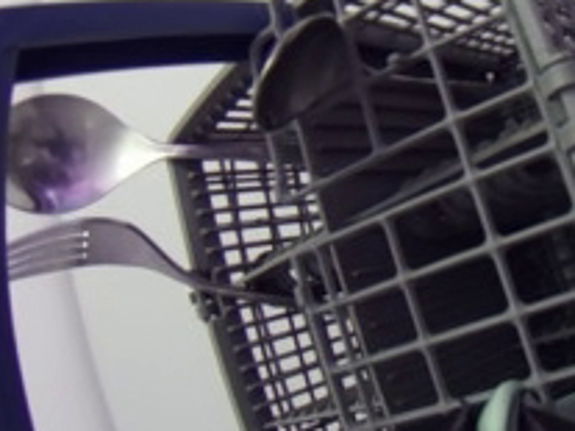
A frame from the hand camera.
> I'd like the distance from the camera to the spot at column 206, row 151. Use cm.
22.3 cm
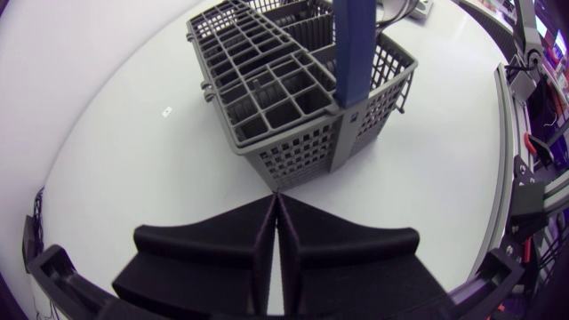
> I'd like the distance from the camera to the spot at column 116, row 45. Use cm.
40.8 cm
